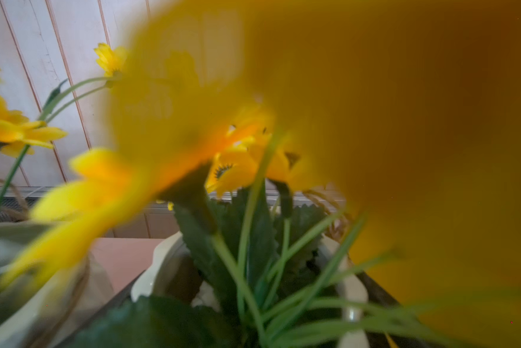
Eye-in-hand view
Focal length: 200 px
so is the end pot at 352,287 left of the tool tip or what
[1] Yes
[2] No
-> [2]
